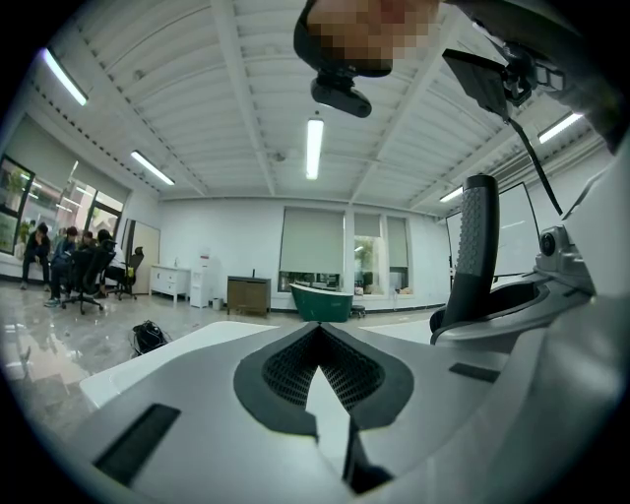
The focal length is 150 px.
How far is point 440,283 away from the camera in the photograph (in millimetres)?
3627

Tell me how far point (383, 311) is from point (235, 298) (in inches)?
130.81

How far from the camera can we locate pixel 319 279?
348.6 centimetres

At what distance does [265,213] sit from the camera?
3.461 m

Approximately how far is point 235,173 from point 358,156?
249.8 centimetres

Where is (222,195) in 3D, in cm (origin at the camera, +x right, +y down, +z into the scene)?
(-231.6, -138.7, 318.7)

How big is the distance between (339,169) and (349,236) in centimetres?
159.4

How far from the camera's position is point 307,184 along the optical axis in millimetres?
3219

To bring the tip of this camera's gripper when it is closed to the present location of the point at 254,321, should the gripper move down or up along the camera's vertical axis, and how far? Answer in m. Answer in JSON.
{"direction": "down", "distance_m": 1.196}

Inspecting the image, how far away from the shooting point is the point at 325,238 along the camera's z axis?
3626mm

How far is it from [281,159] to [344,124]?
1.047 m

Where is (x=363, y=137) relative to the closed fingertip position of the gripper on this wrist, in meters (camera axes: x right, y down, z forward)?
(0.703, -1.792, 1.769)

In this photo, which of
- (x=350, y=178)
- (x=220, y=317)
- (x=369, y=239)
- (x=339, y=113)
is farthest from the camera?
(x=369, y=239)

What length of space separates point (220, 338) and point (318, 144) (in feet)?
7.342

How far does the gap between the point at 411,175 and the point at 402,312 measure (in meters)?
3.169

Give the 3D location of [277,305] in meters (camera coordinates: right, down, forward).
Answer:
(-0.892, 1.218, 3.164)

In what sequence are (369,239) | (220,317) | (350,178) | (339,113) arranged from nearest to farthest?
(339,113), (220,317), (350,178), (369,239)

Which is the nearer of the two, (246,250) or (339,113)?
(339,113)

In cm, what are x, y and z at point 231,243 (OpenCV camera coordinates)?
(-201.2, -18.6, 323.6)

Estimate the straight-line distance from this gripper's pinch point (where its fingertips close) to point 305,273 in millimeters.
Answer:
3396

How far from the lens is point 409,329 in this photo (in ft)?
2.449

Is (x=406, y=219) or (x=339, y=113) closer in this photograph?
(x=339, y=113)

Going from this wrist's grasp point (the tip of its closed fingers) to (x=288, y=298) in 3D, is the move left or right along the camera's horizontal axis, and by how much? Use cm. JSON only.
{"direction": "left", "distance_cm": 63.9}

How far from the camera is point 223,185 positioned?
121.96 inches

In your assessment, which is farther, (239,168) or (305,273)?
(305,273)

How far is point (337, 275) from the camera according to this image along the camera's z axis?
3.550 m

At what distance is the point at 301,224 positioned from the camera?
141.50 inches
